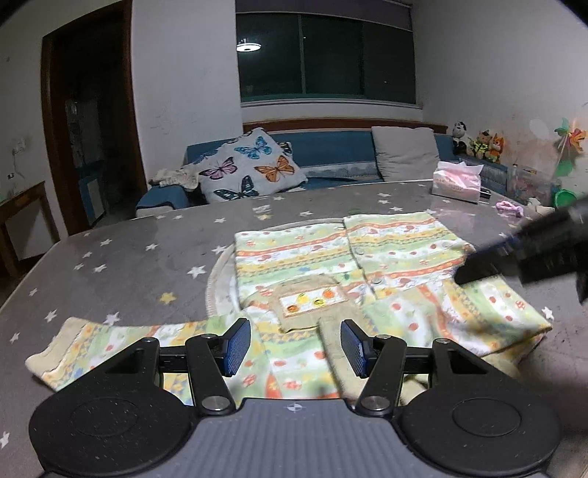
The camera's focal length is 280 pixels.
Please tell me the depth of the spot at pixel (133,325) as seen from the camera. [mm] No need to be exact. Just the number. 256
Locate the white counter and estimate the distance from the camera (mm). not in view
